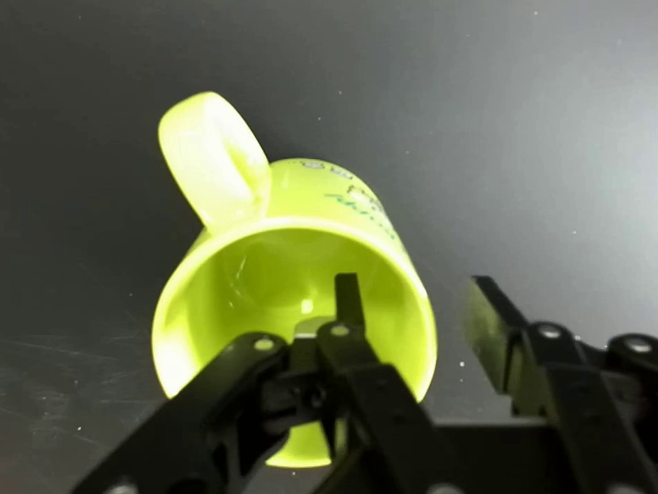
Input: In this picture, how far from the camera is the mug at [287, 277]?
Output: 22.7 cm
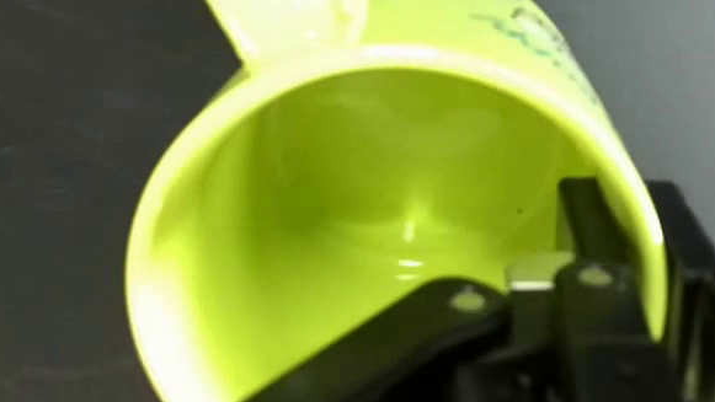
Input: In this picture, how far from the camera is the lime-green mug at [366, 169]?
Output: 21.8 cm
